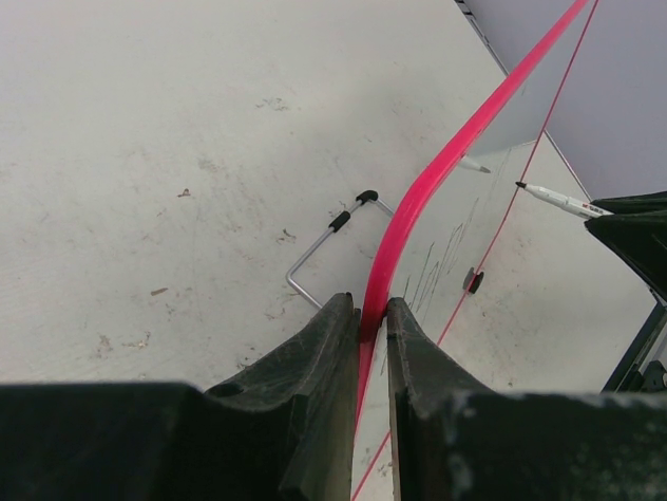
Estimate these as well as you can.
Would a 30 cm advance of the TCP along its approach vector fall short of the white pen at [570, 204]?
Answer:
no
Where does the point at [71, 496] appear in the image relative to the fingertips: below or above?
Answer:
below
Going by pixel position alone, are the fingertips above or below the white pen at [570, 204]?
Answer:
below
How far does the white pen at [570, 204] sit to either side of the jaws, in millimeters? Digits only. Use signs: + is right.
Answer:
+129
